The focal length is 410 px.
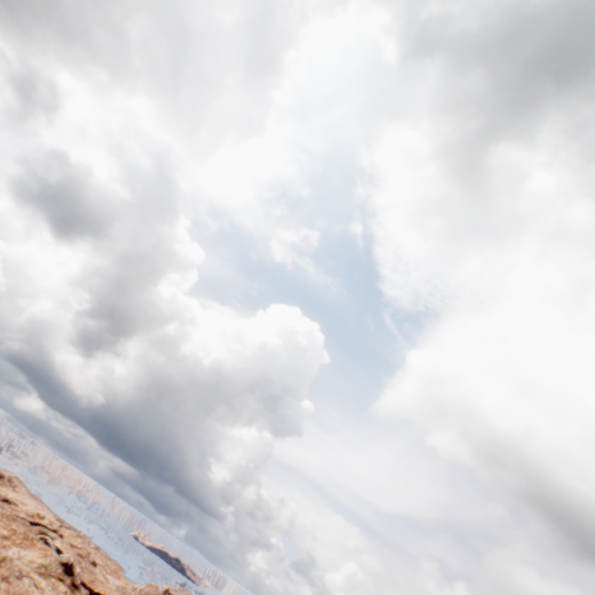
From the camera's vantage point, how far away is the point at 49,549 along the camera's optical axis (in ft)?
186

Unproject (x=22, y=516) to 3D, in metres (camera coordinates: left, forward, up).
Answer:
(49.37, 66.98, -39.41)

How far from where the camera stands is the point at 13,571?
1530 inches

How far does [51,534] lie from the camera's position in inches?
2472

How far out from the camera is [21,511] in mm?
68822

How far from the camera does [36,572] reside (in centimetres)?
4878

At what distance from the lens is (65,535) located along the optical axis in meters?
72.2

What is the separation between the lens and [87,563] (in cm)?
6936

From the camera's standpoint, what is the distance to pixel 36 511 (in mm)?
72970

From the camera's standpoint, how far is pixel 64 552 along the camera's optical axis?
198ft
